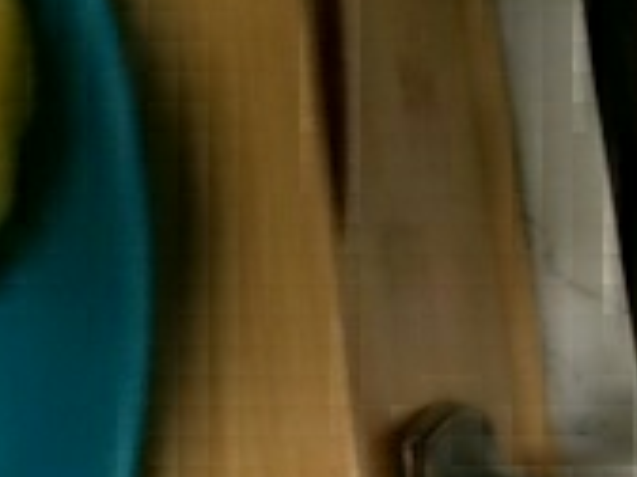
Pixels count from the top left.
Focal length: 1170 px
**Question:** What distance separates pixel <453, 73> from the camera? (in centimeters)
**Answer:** 26.3 cm.

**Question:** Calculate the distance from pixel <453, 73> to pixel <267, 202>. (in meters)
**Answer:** ~0.100 m

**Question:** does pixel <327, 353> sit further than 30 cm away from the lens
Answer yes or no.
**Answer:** no

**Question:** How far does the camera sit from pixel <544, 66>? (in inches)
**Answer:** It's 11.6 in away.

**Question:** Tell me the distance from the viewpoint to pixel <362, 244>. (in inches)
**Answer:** 7.7 in, roughly.

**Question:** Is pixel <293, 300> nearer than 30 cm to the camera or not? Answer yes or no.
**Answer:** yes

